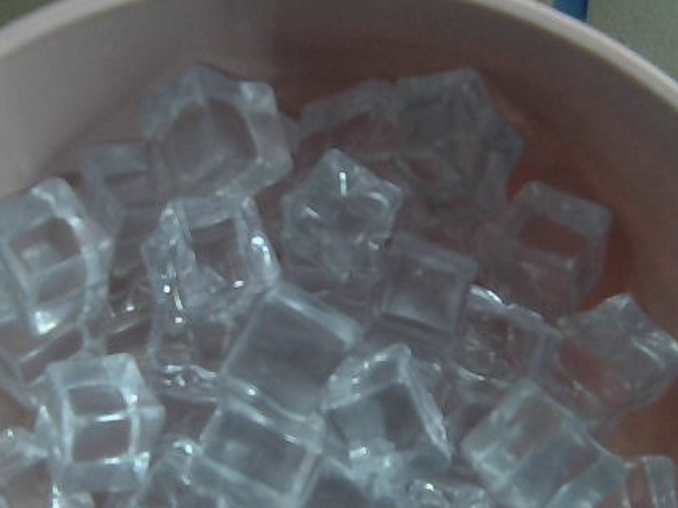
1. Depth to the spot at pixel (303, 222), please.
Roughly 155 millimeters from the viewpoint.
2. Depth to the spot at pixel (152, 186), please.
Roughly 156 millimeters from the viewpoint.
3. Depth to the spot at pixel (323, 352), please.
Roughly 160 millimeters from the viewpoint.
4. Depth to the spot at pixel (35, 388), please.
Roughly 163 millimeters from the viewpoint.
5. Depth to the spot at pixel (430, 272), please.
Roughly 160 millimeters from the viewpoint.
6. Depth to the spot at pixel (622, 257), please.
Roughly 166 millimeters from the viewpoint.
